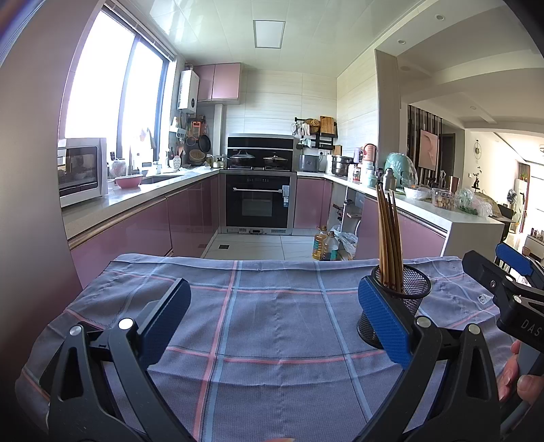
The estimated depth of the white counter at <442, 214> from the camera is 69.8cm.
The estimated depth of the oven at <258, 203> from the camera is 249.0cm.
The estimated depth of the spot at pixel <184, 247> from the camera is 134.5cm.
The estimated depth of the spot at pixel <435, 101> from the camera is 234.6cm.
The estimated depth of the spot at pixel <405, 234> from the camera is 90.1cm.
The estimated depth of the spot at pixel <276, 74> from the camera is 251.5cm.
